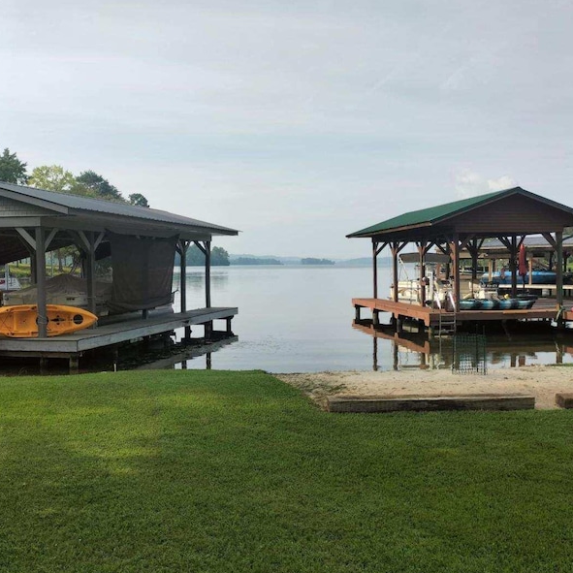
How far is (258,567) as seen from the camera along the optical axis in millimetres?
3491

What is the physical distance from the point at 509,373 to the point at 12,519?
27.7 feet

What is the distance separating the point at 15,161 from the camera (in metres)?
63.5

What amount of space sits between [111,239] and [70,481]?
1464 centimetres

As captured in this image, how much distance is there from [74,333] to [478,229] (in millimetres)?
13523

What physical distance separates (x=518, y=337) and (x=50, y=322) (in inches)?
594

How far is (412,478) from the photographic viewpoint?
15.8 ft

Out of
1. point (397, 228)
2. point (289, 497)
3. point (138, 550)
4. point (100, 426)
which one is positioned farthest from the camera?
point (397, 228)

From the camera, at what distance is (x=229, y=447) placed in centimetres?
556

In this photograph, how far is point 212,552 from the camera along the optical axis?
3665mm

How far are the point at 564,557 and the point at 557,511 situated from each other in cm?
66

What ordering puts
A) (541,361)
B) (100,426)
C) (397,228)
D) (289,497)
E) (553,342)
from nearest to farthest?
1. (289,497)
2. (100,426)
3. (541,361)
4. (553,342)
5. (397,228)

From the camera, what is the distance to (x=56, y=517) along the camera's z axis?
4102 millimetres

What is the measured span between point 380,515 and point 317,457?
4.05 ft

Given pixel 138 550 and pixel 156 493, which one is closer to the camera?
pixel 138 550

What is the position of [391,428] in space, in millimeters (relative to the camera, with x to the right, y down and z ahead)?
(1081, 1462, 6232)

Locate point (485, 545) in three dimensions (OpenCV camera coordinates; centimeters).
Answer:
(124, 161, 376)

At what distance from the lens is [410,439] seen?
19.1ft

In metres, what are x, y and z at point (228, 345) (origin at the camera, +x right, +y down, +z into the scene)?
(-2.01, 2.05, 20.88)

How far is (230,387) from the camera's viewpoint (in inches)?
334

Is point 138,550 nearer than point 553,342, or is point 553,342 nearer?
point 138,550

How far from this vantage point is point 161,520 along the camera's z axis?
4.04 m

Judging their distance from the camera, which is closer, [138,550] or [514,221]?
[138,550]
